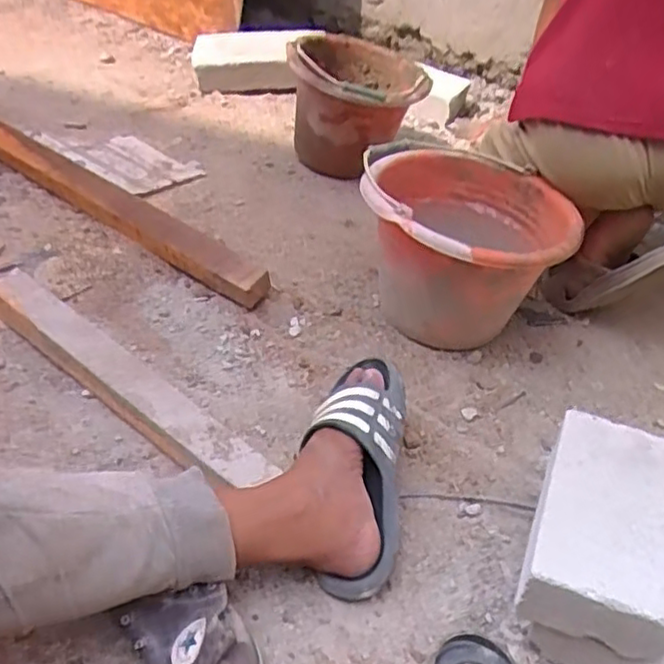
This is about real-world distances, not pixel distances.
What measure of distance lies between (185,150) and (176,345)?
61.7 cm

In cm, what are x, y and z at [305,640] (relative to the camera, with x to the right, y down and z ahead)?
(-2.5, 29.1, 63.4)

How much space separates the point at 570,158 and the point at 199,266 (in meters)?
0.532

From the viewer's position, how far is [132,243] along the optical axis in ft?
3.520

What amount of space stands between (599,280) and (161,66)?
49.25 inches

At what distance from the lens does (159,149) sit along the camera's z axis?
1383 mm

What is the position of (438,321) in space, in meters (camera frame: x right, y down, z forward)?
(0.147, -0.014, 0.928)

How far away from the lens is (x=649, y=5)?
2.603 ft

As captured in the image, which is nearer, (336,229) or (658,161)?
(658,161)

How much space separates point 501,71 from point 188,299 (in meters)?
1.162

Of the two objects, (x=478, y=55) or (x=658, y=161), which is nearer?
(x=658, y=161)

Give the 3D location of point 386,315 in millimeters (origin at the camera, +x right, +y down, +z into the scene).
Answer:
(80, -24, 986)

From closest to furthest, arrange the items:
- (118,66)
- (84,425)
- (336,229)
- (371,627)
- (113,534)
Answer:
(113,534) → (371,627) → (84,425) → (336,229) → (118,66)

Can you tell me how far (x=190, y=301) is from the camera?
0.971 m

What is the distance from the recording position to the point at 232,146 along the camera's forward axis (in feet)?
4.668

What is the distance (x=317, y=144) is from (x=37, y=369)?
0.683 metres

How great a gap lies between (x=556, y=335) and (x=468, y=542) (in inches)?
16.42

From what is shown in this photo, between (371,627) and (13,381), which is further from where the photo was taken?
(13,381)

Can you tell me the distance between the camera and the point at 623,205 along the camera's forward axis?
917 millimetres

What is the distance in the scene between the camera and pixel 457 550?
2.375 feet

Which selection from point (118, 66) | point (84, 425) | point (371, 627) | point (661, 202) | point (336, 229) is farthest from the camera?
point (118, 66)

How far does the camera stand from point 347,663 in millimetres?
619

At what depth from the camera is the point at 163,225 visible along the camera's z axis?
110.6 cm
